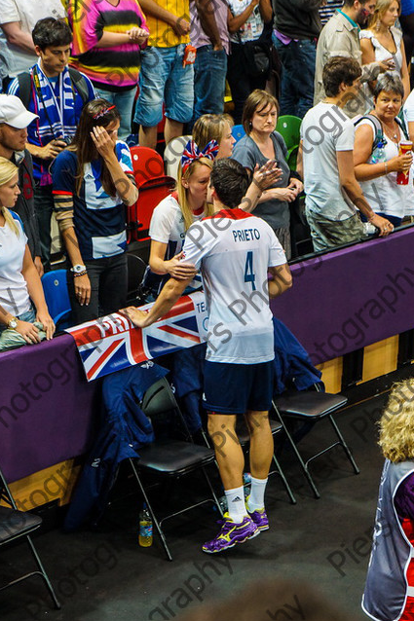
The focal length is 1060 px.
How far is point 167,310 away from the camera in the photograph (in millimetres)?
5713

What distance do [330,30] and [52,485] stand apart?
4.46 meters

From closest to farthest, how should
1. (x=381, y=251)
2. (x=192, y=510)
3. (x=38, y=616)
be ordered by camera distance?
1. (x=38, y=616)
2. (x=192, y=510)
3. (x=381, y=251)

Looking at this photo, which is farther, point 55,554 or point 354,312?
point 354,312

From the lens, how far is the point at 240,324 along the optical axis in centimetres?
544

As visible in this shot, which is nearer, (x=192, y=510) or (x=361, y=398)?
(x=192, y=510)

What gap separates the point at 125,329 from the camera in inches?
229

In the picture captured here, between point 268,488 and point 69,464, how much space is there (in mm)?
1237

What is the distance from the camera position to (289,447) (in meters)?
6.53

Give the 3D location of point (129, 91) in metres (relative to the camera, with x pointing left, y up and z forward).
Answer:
(0.57, 1.61, 7.76)

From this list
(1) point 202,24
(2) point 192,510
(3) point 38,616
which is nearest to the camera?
(3) point 38,616

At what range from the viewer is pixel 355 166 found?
7.02 meters

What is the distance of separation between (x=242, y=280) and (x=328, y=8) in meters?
4.92

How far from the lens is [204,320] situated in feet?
20.1

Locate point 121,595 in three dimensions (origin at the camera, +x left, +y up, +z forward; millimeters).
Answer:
(420, -1398, 5241)

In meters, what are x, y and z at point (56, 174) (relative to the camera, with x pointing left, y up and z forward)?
(0.86, 0.78, 6.04)

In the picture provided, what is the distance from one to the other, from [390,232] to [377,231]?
0.11m

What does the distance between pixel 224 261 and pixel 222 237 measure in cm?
13

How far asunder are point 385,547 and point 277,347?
103 inches

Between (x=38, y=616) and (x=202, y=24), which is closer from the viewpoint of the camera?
(x=38, y=616)

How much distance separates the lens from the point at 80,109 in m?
6.50

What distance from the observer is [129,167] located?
6129 mm

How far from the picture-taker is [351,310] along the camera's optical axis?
711cm
